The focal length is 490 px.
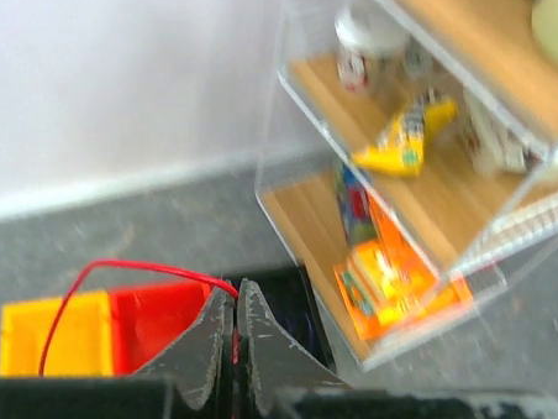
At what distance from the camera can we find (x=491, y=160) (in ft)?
1.511

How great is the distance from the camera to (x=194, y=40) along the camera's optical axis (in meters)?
0.611

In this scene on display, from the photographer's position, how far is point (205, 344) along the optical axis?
9.4 centimetres

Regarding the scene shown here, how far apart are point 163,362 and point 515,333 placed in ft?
2.268

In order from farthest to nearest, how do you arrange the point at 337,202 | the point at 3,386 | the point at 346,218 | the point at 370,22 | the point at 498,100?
the point at 337,202 > the point at 346,218 > the point at 370,22 > the point at 498,100 > the point at 3,386

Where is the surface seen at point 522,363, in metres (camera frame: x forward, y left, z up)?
(0.644, -0.318, -0.202)

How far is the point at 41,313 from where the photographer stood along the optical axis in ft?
1.778

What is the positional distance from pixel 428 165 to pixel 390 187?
0.168 ft

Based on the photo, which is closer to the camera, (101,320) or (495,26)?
(495,26)

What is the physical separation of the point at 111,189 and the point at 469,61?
563 mm

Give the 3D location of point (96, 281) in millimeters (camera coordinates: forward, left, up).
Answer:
(645, 251, -98)

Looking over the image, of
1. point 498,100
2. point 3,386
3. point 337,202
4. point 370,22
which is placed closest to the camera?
point 3,386

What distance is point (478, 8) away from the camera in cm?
35.6

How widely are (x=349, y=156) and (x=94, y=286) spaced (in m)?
0.388

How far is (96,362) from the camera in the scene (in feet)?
1.886

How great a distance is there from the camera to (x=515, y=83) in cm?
31.0

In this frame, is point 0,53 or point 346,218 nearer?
point 0,53

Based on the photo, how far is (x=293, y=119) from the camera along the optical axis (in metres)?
0.790

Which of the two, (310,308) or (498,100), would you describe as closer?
(498,100)

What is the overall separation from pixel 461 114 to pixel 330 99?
0.434ft

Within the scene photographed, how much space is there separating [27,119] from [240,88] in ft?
0.947

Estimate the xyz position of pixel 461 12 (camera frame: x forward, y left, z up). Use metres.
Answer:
(0.351, -0.126, 0.136)

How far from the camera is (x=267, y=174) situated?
78.1 centimetres
